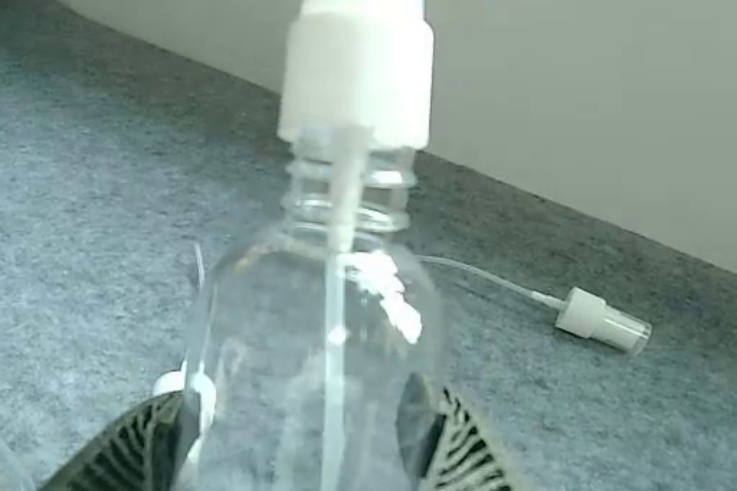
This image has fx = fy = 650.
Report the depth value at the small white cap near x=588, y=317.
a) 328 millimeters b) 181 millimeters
a
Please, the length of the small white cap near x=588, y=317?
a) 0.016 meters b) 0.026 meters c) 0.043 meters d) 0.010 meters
c
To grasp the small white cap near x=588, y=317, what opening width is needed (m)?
0.018 meters.
